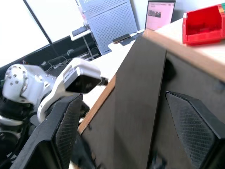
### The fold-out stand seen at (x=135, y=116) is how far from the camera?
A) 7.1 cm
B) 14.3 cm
B)

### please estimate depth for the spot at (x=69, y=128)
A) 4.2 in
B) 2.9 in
B)

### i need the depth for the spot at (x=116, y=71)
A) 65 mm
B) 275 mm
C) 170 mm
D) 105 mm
C)

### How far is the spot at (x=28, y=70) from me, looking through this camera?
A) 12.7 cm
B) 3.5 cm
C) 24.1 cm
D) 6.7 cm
C)

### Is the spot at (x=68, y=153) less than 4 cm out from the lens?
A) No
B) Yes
A)

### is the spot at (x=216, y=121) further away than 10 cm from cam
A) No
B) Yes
A)

